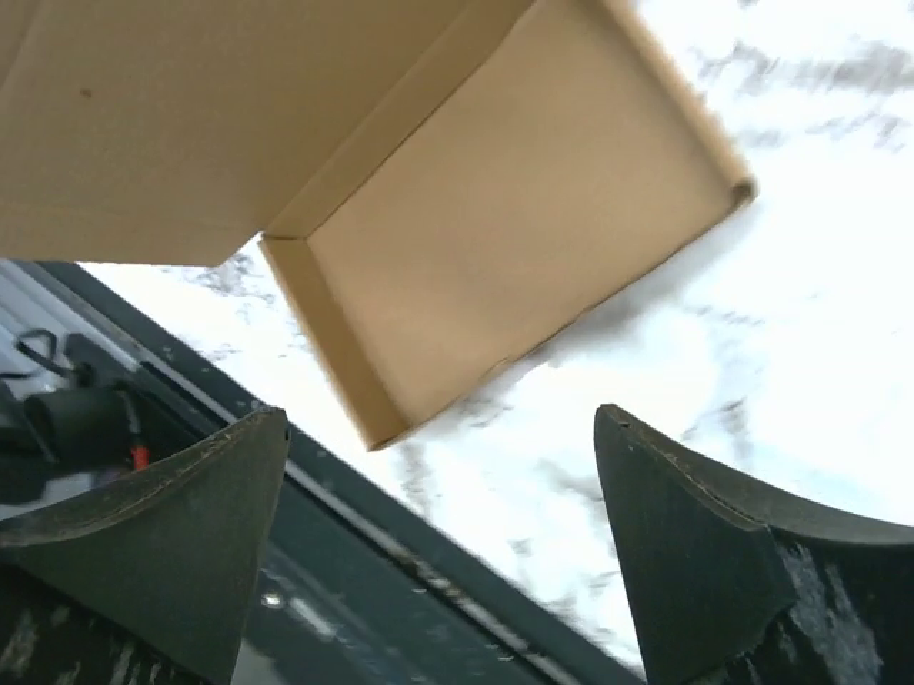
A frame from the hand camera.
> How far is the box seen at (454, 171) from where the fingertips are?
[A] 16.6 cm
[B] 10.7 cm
[A]
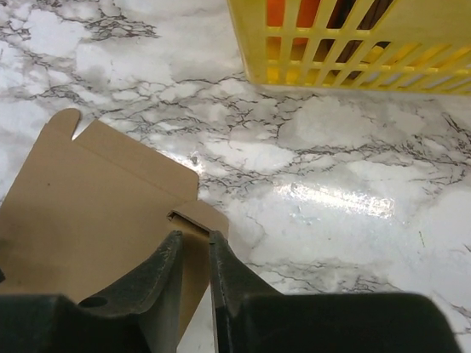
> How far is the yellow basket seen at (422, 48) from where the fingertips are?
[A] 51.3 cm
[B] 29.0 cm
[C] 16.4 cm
[C]
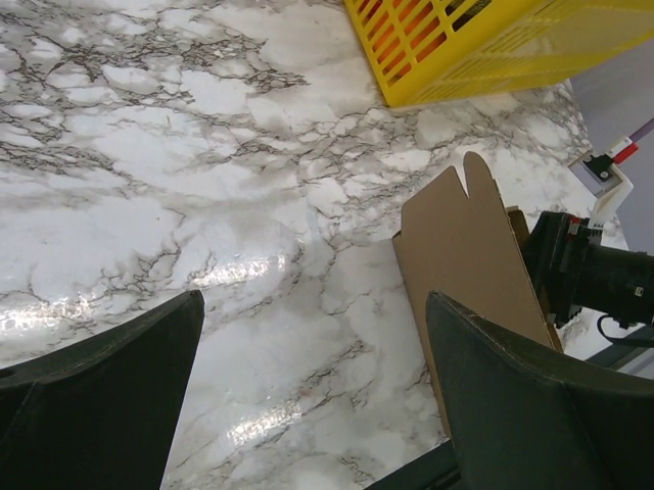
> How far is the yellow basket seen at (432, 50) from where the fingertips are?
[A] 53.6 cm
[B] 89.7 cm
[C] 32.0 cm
[C]
